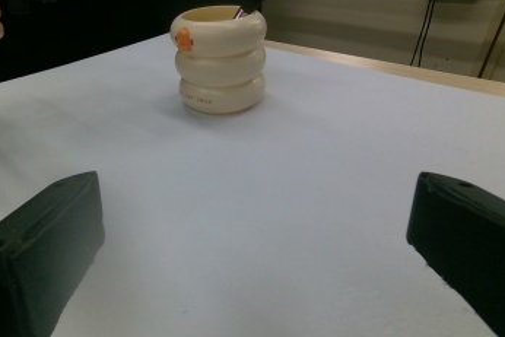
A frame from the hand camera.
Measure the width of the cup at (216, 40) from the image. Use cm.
Approximately 9.5 centimeters
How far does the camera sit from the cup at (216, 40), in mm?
Approximately 304 millimeters
